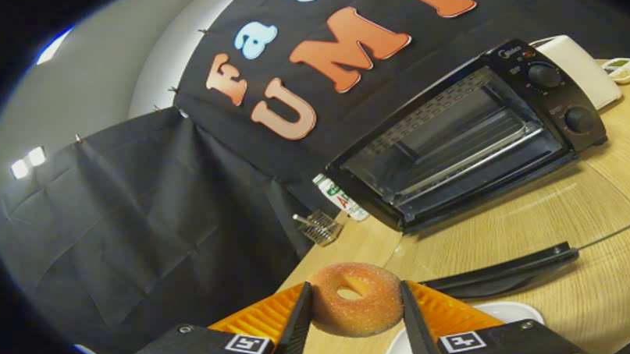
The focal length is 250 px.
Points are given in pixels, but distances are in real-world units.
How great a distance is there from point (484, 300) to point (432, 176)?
225 millimetres

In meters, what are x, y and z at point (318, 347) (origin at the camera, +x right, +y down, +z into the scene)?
(-0.008, 0.301, 0.303)

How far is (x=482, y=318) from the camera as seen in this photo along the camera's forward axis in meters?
0.074

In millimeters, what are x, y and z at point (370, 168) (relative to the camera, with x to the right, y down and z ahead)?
(90, -16, 407)

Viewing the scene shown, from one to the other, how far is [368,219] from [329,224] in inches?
6.89

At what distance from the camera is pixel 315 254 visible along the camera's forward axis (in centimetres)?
76.5

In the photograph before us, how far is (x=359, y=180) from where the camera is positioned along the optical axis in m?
0.379

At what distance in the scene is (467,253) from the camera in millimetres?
244

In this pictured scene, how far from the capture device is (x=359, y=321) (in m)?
0.111

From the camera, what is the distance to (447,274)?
24.5cm

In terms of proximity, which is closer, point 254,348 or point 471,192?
point 254,348

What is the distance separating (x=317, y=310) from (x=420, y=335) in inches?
2.58

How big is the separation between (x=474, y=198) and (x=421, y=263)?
0.417 ft

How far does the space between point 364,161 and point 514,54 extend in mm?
270

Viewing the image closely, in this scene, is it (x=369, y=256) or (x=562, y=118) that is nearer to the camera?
(x=562, y=118)

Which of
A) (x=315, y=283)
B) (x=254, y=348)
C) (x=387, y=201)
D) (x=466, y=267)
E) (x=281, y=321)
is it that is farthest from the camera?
(x=387, y=201)

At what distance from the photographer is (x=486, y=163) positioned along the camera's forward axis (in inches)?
11.18

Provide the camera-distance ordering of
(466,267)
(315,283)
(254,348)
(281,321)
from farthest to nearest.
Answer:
(466,267), (315,283), (281,321), (254,348)

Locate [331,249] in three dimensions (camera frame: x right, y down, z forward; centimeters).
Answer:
(4.2, 23.2, 68.0)

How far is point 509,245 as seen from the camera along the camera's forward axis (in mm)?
194

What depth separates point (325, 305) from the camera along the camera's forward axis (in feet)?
0.404

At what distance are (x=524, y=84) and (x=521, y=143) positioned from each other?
9.8 cm

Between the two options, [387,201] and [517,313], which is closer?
[517,313]
